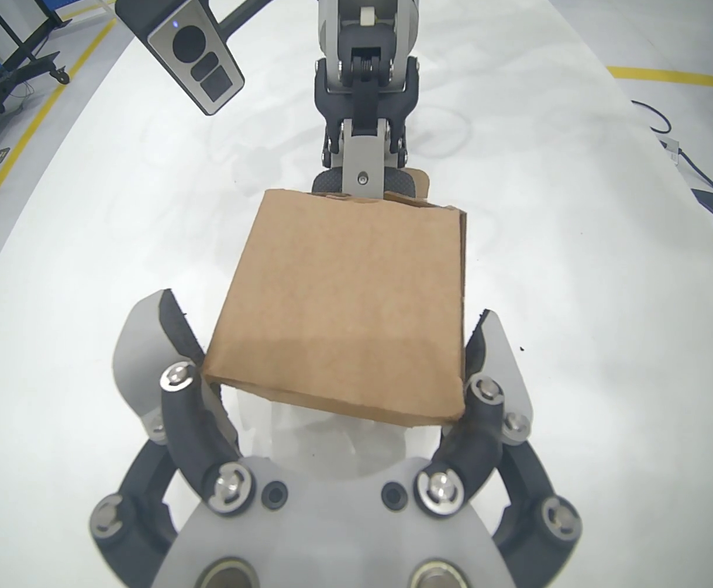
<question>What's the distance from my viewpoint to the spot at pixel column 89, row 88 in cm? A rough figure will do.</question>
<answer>144 cm or so.</answer>
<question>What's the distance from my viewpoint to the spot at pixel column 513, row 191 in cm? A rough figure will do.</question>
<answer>22 cm or so.</answer>
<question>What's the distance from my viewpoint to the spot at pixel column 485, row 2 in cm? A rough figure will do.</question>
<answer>37 cm or so.</answer>
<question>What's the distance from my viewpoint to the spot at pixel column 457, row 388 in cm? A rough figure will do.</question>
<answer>8 cm or so.</answer>
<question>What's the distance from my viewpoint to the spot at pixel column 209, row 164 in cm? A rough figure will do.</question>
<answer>24 cm or so.</answer>
